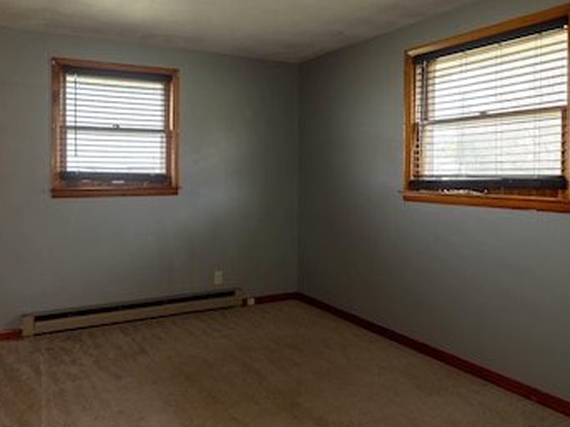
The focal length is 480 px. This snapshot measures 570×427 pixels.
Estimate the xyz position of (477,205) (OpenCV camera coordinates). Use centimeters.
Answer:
(122, -7, 340)

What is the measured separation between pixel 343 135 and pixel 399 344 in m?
1.79

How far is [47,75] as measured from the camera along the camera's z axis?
353cm

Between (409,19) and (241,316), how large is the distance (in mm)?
2792

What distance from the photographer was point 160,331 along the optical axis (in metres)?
3.88

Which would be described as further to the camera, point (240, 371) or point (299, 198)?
point (299, 198)

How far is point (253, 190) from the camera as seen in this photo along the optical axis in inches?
187

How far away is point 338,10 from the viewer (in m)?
3.35

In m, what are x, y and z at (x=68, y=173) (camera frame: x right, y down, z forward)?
(-1.79, -0.33, 3.71)

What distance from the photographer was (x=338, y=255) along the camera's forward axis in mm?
4575

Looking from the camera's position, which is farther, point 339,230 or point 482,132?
point 339,230

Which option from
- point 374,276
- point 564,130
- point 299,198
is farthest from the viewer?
point 299,198

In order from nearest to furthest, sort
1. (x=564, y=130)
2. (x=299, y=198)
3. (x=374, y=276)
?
(x=564, y=130) → (x=374, y=276) → (x=299, y=198)

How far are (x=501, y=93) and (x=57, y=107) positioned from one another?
10.5ft

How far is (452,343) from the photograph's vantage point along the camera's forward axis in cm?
362

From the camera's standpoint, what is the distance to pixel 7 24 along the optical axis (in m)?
3.25

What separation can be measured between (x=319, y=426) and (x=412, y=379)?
3.03ft

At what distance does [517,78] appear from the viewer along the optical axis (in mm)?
3189

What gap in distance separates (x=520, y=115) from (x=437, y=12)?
941 millimetres

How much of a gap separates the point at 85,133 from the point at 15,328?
166 centimetres

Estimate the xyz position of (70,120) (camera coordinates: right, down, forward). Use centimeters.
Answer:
(-178, -77, 370)

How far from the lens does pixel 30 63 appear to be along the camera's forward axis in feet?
11.3

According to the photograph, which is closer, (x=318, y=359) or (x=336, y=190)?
(x=318, y=359)
